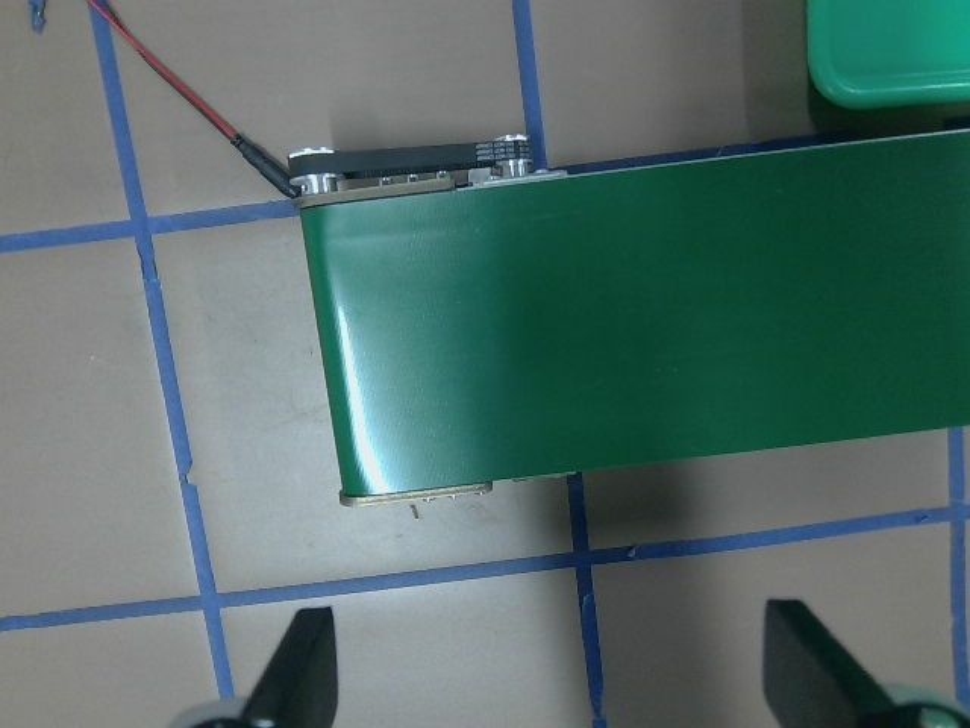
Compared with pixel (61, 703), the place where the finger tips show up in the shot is higher.
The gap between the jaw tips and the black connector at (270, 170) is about 33.2 centimetres.
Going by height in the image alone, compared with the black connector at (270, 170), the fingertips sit lower.
